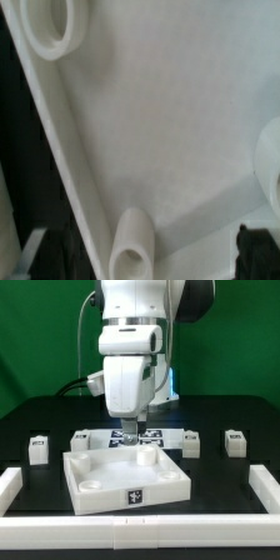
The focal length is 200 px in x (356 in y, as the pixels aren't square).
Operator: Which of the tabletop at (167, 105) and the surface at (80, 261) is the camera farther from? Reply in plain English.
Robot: I'd go with the surface at (80, 261).
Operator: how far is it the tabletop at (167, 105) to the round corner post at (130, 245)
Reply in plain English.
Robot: My estimate is 6.3cm.
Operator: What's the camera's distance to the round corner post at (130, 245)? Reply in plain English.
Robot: I'd say 14.0cm.
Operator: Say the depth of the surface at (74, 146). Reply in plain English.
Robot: The depth is 14.6cm.
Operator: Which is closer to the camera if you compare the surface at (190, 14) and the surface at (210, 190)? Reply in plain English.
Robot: The surface at (190, 14) is closer.
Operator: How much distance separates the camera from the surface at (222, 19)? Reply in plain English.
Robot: Approximately 13.2cm.
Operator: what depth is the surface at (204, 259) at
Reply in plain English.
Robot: Close to 14.7cm.
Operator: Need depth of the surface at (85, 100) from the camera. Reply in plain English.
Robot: Looks like 15.1cm.
